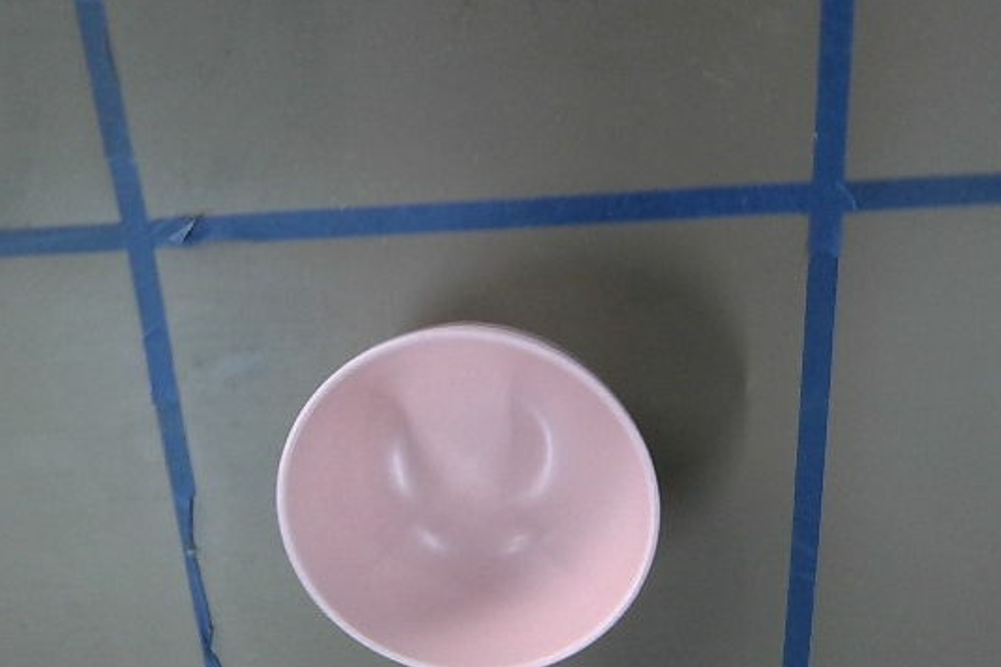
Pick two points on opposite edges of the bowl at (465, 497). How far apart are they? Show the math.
Physical span: about 11.9 cm
Edges: (336, 371), (601, 636)
Span in pixels = sqrt((601 - 336)^2 + (636 - 371)^2) = 375 px
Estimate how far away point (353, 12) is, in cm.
27.3
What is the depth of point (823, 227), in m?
0.283
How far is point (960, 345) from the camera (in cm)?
29.2
